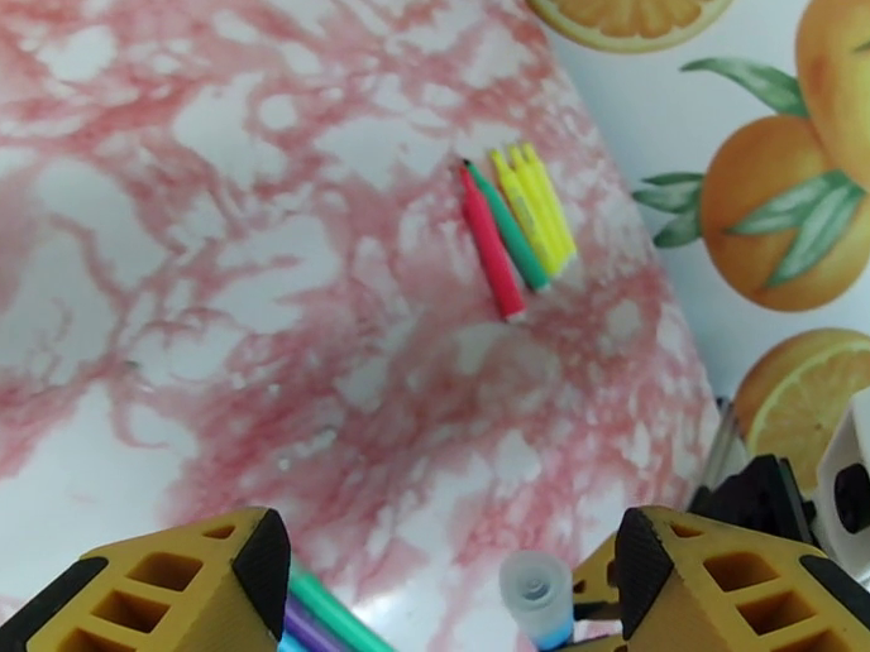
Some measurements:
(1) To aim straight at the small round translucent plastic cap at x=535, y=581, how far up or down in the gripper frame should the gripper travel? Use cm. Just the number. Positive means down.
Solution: +2
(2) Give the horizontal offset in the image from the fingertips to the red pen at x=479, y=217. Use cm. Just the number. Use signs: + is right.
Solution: +2
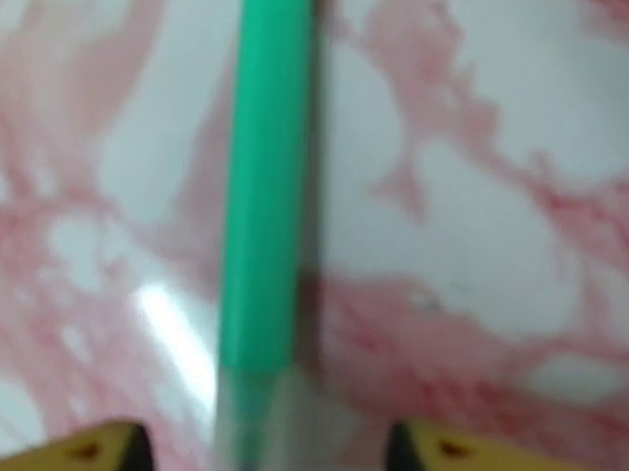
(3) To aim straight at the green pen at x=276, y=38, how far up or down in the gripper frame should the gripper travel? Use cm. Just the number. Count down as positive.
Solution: -5
